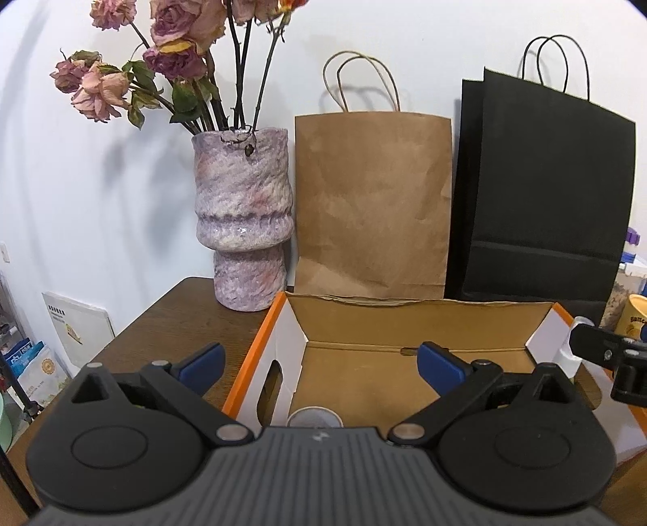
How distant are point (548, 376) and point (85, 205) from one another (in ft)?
2.654

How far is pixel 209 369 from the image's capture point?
117 mm

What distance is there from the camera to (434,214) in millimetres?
351

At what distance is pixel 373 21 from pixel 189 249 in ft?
1.616

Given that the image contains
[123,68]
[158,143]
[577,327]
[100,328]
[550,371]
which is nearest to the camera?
[550,371]

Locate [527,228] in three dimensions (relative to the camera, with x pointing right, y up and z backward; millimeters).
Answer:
(239, 48, -289)

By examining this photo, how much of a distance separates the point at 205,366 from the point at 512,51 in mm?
515

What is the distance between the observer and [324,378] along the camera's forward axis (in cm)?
29.3

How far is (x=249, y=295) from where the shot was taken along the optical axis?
0.396 meters

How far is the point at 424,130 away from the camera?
0.324 meters

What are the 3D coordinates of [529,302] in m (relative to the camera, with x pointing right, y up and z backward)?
(0.241, -0.037, -0.291)

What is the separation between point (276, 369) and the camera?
9.82 inches

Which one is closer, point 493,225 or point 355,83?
point 493,225

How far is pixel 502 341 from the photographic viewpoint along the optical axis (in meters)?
0.312

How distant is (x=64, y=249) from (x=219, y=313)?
62.9cm

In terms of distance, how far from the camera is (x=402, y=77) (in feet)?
1.134

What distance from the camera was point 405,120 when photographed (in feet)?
1.062

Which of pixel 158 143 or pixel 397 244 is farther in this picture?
pixel 158 143

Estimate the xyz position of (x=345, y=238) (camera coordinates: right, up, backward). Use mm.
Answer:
(31, 41, -387)

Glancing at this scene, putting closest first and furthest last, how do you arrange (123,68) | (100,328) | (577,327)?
(577,327) < (123,68) < (100,328)

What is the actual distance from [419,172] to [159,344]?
385 millimetres

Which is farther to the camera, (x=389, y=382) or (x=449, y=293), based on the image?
(x=449, y=293)

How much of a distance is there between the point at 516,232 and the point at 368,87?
27.1 cm
